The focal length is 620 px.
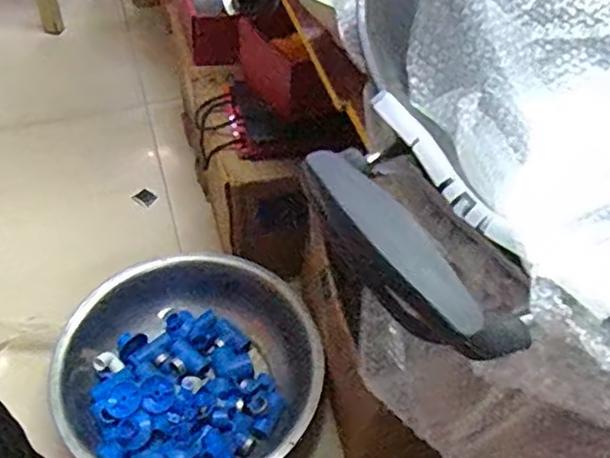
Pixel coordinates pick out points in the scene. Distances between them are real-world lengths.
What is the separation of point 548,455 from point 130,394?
0.649 metres

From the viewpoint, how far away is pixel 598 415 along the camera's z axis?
23.7 cm

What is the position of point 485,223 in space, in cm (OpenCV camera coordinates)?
(6.9, -0.2, 24.0)

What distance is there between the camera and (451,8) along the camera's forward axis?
0.376 meters

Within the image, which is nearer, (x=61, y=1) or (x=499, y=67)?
(x=499, y=67)

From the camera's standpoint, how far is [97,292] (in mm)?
896

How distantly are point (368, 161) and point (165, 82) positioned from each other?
112.3 cm

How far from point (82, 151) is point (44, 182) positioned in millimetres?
106

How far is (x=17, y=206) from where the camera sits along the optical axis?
130.7cm

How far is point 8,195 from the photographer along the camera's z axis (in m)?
1.314

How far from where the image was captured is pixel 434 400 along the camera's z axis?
324 millimetres

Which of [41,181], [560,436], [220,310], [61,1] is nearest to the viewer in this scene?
[560,436]

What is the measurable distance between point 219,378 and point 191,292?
14.6cm

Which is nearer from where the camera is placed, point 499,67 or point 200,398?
point 499,67

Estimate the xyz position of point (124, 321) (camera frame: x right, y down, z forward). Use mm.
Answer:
(-262, 135, 897)

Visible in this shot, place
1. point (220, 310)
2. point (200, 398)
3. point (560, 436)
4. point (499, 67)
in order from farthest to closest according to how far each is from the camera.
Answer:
point (220, 310), point (200, 398), point (499, 67), point (560, 436)

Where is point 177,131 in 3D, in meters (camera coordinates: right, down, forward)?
(-0.277, -0.210, 1.359)

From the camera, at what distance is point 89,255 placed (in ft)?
4.499

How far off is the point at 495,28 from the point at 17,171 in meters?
1.198

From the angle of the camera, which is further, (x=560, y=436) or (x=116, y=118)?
(x=116, y=118)

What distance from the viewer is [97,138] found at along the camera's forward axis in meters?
1.318

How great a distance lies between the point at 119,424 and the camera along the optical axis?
0.796 m

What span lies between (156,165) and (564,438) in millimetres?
1184
